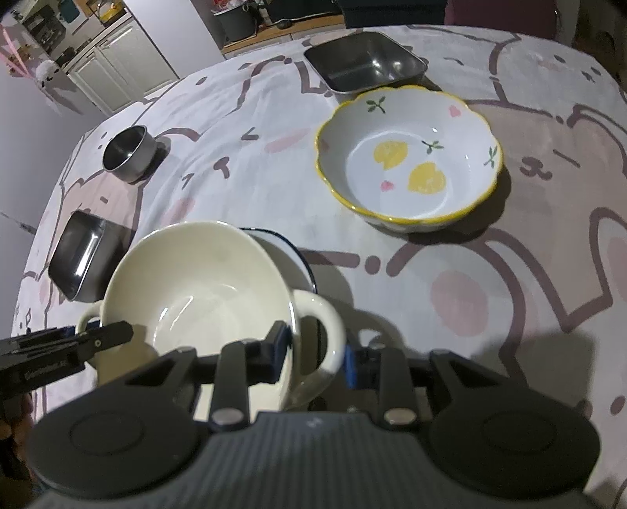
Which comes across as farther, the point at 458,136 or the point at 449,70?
the point at 449,70

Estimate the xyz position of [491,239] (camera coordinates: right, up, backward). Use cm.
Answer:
(13.9, 2.0, -19.8)

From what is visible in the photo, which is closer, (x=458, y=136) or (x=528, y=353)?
(x=528, y=353)

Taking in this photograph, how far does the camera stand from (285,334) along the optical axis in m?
0.127

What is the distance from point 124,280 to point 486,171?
29.5 centimetres

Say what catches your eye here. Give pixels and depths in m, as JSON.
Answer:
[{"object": "steel tray", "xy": [365, 59], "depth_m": 0.307}, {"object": "cream bowl", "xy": [204, 282], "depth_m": 0.206}, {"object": "blue-rimmed dish", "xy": [290, 259], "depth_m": 0.174}]

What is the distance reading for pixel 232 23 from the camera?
1.391 m

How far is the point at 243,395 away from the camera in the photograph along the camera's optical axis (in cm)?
6.5

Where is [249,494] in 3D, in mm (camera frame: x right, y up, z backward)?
(-10, -37, -36)

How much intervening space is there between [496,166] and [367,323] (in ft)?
0.498

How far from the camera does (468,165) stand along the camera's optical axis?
212mm

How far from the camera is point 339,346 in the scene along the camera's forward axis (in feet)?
0.424

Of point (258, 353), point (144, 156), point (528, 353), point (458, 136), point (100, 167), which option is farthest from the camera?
point (100, 167)

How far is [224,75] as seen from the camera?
0.396 meters

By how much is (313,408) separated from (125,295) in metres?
0.168

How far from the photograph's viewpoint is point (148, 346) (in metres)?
0.202

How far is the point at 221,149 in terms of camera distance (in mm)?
315

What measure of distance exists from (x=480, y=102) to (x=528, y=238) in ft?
0.560
